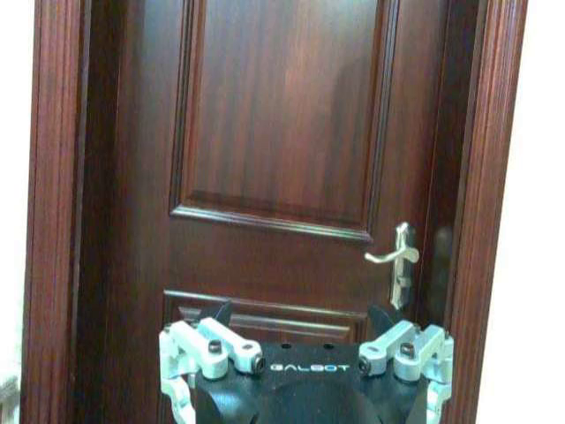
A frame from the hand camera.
[request] Could you check if the spot at pixel <515, 93> is closer to the camera than 10 inches?
1. Yes
2. No
[reply] 2
[request] Need depth of the spot at pixel <517, 235> from the camera.
1. 39 inches
2. 22 inches
[reply] 2
[request] Compare the depth of the spot at pixel <69, 265> and the spot at pixel <297, 354>; which is closer to the camera?
1. the spot at pixel <69, 265>
2. the spot at pixel <297, 354>
[reply] 2
[request] At what distance from the camera does the spot at pixel <367, 276> appear?
1. 25 inches
2. 43 inches
3. 15 inches
[reply] 1
[request] How much distance lies between the spot at pixel <26, 329> and the spot at pixel <277, 212>, point to point?
1. 18 inches
2. 38 inches
3. 168 inches
4. 80 inches
[reply] 1
[request] Depth of the spot at pixel <26, 329> from the viewer?
1. 35 inches
2. 19 inches
[reply] 2
